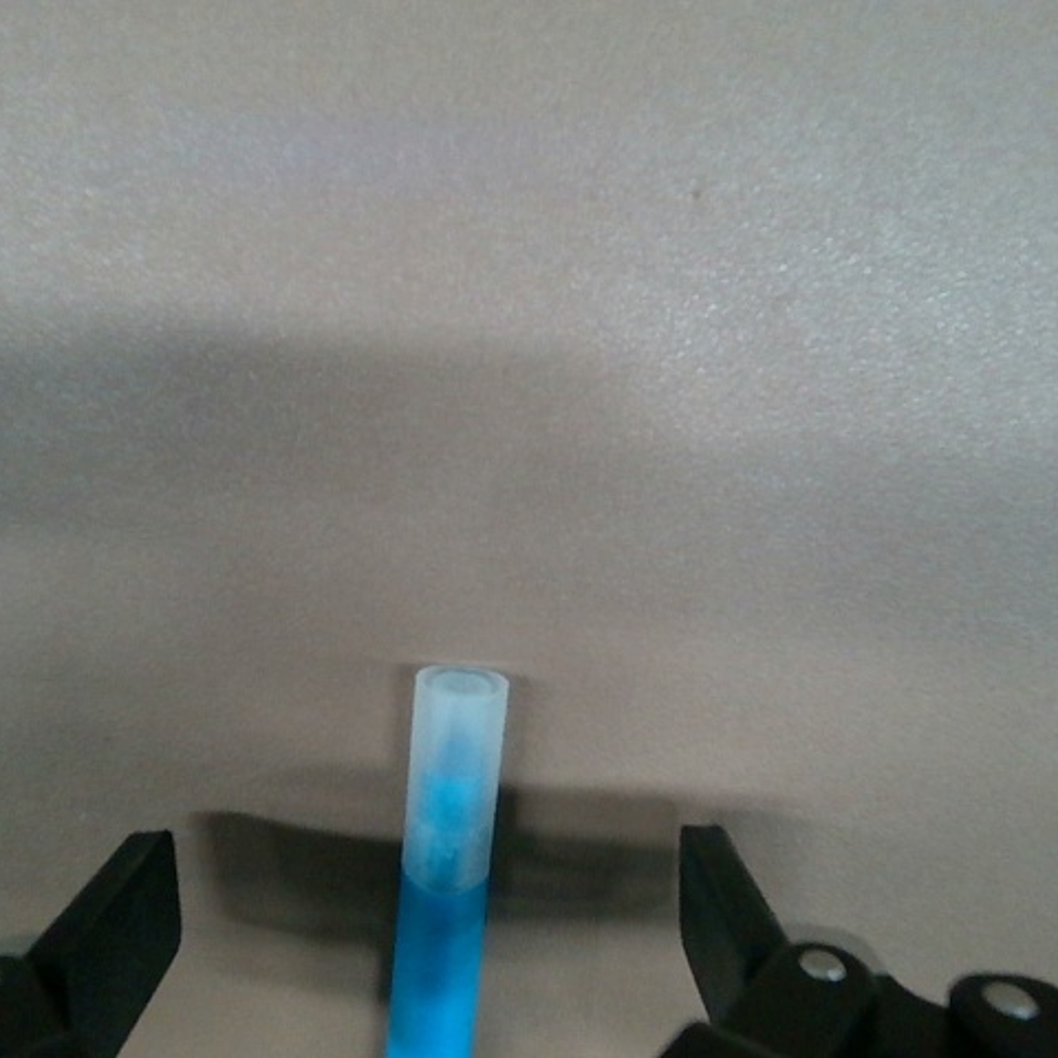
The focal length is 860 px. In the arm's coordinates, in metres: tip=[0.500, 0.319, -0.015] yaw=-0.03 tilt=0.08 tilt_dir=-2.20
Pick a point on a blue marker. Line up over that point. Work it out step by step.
Blue marker: pixel (446, 884)
Going straight down, the gripper lands at: (429, 842)
Gap right in the image ≈ 0.006 m
Gap up in the image ≈ 0.008 m (measured in the arm's xy plane; from this camera angle, the point appears below the landing spot)
Image right, in the arm's axes = (cos(yaw), sin(yaw)) = (cos(-0.03), sin(-0.03)) = (1.000, -0.030)
Image up, in the arm's axes = (-sin(yaw), cos(yaw)) = (0.030, 1.000)
Move = gap right × image right + gap up × image up = 0.006 × (1.000, -0.030) + 0.008 × (0.030, 1.000) = (0.006, 0.008) m
Target = tip + move = (0.500, 0.319) + (0.006, 0.008) = (0.506, 0.327) m
Length of the move = √(0.006² + 0.008²) = 0.010 m
Lined up already (within 0.02 m)? 0.010 < 0.02, so yes
